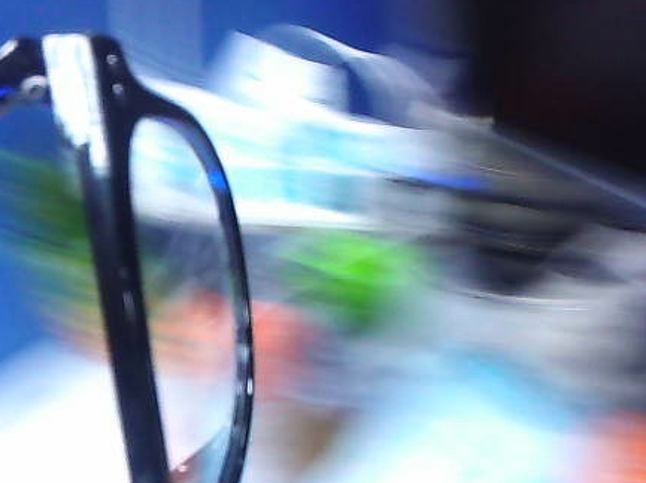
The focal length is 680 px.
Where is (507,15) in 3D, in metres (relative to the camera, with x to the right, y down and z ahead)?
(0.082, -0.101, 0.318)

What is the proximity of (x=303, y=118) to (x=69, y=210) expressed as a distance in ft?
0.68

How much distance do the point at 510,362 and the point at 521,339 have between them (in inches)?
0.77

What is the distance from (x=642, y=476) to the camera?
324mm

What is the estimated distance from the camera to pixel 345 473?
0.41 meters

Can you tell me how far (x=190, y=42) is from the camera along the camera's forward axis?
56.2 centimetres

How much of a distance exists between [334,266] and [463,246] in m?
0.10

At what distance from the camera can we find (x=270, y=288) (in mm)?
522

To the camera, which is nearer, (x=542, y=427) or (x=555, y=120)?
(x=555, y=120)

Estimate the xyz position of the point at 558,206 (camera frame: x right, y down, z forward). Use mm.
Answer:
(163, -24, 489)

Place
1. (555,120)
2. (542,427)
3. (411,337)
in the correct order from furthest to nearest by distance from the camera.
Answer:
(411,337)
(542,427)
(555,120)

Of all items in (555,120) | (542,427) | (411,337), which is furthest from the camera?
(411,337)

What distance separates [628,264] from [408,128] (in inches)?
8.37

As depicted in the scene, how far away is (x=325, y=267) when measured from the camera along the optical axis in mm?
515

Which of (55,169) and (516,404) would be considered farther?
(55,169)

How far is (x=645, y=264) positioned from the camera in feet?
1.52

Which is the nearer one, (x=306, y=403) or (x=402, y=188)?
(x=306, y=403)

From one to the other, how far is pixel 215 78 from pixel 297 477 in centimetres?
34.0

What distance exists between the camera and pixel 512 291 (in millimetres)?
511

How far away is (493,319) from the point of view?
1.646 feet

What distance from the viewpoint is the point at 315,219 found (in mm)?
553

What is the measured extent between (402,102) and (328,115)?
8.4 centimetres

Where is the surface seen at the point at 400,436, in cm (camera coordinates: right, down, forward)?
(4.8, 12.2, 42.3)
